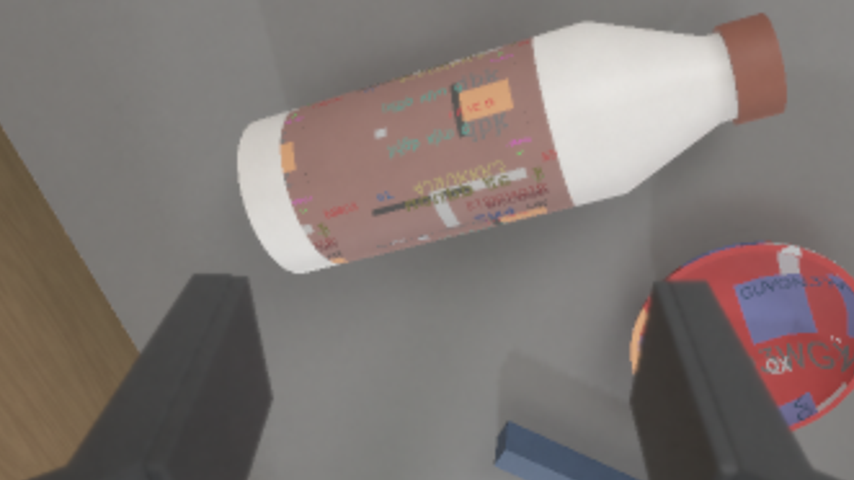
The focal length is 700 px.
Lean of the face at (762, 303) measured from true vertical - 90°
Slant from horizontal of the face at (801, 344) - 29°
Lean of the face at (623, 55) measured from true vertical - 35°
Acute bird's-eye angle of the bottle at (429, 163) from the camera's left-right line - 20°
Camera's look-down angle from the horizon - 62°
